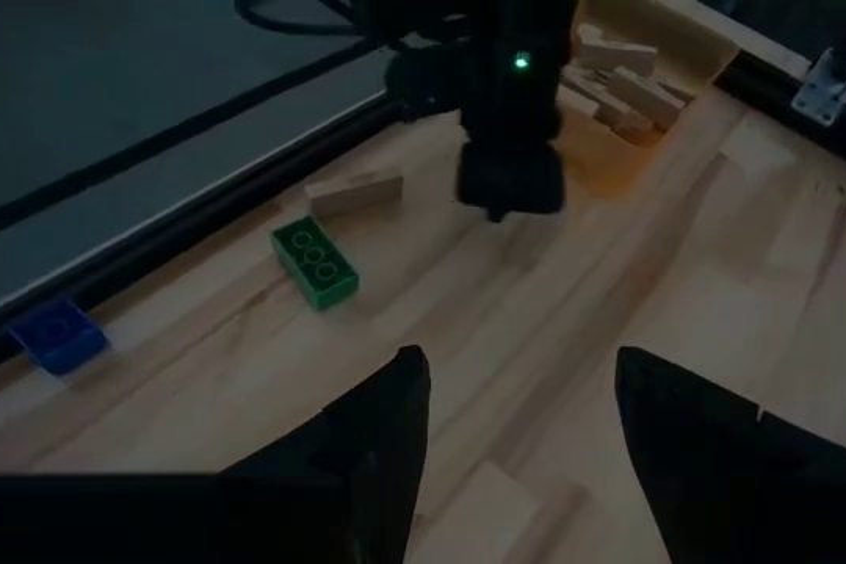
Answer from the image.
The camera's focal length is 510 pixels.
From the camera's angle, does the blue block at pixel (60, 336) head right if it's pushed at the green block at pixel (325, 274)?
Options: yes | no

yes

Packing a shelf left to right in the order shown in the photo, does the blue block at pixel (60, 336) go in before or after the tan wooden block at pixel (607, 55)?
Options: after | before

before

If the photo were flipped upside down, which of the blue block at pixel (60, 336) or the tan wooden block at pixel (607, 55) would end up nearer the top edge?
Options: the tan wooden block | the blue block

the blue block

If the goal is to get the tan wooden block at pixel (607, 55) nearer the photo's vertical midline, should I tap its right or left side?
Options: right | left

right

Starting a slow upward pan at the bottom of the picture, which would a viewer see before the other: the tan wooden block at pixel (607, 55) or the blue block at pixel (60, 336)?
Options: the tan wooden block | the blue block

the blue block

